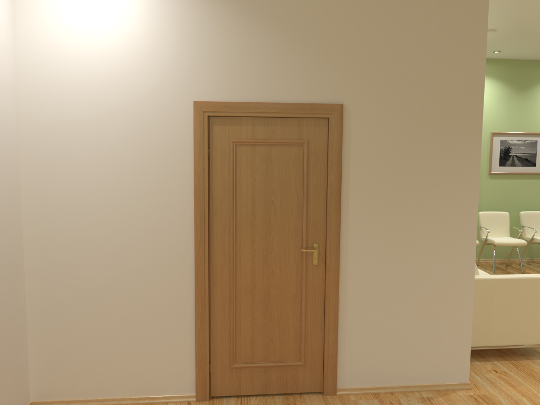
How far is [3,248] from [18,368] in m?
0.84

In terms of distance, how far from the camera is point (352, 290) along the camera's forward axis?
11.2 ft

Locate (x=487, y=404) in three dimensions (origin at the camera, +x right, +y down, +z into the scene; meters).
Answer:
(1.56, 1.44, 3.35)

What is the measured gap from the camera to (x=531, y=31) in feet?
19.5

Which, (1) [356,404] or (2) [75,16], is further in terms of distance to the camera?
(1) [356,404]

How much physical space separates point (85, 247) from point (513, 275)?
3499mm

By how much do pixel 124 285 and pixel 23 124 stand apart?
125cm

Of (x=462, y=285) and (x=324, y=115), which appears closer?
(x=324, y=115)

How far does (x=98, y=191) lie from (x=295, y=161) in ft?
4.44

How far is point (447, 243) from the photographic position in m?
3.44

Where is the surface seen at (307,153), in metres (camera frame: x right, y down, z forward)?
(0.26, -0.34, 3.27)

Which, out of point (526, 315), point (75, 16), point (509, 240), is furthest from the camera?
point (509, 240)

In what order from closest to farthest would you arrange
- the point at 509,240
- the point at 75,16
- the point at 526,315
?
the point at 75,16, the point at 526,315, the point at 509,240

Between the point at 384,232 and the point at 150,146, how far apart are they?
69.1 inches

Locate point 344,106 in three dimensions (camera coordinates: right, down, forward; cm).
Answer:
(52, -67, 326)

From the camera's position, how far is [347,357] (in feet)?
11.3

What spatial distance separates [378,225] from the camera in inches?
133

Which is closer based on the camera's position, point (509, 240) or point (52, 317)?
point (52, 317)

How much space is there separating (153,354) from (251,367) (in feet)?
2.33

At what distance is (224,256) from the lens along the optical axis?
3.29 m

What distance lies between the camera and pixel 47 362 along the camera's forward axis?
323cm

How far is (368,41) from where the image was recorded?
10.6ft

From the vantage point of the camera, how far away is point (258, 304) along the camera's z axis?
3.35m
